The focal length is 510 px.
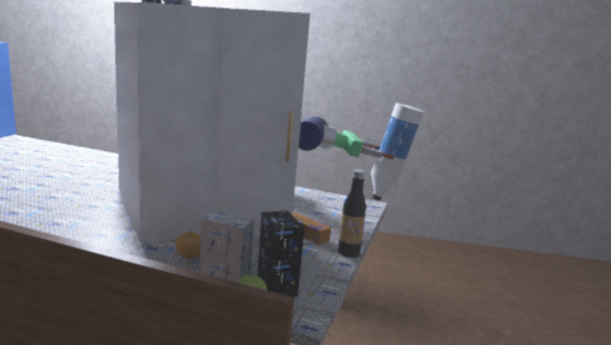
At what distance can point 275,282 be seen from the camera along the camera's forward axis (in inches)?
43.66

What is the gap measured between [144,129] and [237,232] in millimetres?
382

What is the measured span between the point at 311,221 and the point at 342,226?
0.137m

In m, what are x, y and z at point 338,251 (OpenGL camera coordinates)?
(0.087, -0.212, -1.385)

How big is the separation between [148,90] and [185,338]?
0.679 m

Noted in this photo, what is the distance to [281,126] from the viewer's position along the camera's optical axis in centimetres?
133.7

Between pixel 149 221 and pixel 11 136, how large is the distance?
1.321 m

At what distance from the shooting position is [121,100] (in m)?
1.492

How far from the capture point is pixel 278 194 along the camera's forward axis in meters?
1.390

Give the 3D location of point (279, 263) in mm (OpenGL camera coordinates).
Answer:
(-56, -197, -1099)

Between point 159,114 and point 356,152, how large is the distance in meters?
0.615

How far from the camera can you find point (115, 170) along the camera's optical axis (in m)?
1.881

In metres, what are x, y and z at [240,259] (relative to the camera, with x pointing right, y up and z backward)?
(-0.139, -0.187, -1.089)

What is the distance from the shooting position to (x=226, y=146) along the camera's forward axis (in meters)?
1.335

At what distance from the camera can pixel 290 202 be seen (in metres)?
1.402

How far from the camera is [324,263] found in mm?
1317

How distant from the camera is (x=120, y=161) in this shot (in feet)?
5.266
